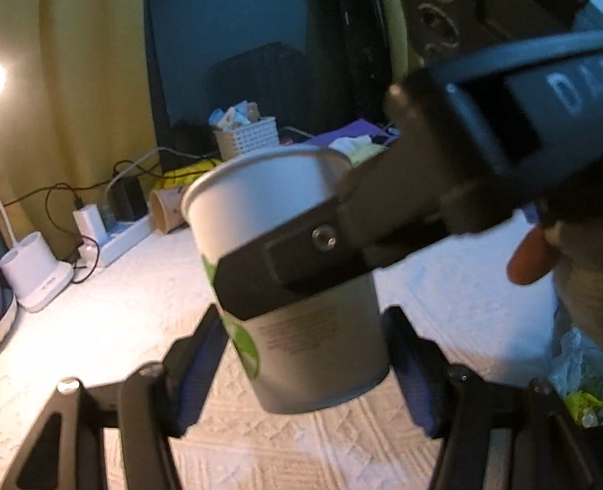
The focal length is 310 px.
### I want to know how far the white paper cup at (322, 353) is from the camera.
around 8.3 cm

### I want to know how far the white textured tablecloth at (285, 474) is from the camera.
around 13.1 cm

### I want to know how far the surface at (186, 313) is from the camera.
around 26.7 cm

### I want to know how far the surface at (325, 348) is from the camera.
around 8.3 cm

